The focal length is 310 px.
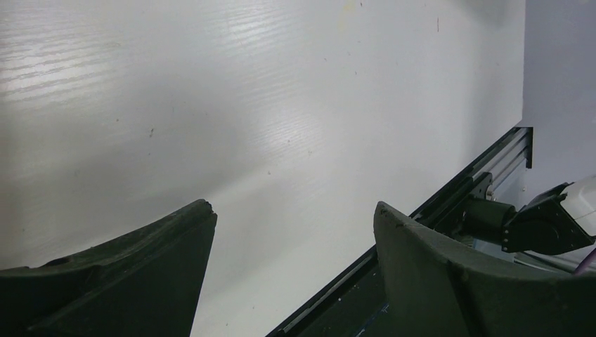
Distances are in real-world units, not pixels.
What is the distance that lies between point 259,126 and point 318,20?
0.104m

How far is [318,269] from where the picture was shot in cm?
29.5

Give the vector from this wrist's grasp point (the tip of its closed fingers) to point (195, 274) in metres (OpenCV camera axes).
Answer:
(-0.039, 0.025, -0.026)

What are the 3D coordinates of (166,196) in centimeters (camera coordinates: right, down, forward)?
(-8.7, 1.5, 19.5)

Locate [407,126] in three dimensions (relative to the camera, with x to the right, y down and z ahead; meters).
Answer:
(0.122, -0.053, 0.353)

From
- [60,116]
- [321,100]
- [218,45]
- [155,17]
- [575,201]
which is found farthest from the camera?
[575,201]

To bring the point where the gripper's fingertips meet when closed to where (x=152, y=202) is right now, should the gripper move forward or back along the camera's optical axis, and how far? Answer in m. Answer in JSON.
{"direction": "forward", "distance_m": 0.040}

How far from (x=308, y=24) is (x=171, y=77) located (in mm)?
120

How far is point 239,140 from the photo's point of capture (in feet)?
0.727

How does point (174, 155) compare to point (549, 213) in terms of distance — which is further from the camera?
point (549, 213)

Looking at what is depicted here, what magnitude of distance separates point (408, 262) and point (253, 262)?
6.76 inches

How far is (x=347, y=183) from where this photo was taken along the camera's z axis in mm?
302

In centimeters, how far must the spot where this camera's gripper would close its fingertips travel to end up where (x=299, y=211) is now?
12.0

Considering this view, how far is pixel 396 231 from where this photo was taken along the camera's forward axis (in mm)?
109

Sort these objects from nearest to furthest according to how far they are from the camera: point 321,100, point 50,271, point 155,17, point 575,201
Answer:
point 50,271
point 155,17
point 321,100
point 575,201

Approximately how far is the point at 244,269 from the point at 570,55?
661 mm

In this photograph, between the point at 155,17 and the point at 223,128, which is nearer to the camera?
the point at 155,17

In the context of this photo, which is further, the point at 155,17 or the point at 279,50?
the point at 279,50

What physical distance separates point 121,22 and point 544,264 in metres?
0.703

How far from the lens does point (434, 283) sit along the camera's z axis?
77mm

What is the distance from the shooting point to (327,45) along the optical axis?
10.26 inches

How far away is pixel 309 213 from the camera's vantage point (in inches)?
10.85

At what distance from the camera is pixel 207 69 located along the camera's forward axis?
0.199 meters

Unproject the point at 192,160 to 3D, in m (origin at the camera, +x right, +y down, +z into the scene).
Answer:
(-0.073, -0.008, 0.202)

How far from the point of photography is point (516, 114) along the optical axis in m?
0.582

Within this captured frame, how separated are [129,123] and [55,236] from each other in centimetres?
7.2

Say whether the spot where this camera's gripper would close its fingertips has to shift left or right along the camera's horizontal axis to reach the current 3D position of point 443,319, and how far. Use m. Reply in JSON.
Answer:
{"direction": "right", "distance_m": 0.039}
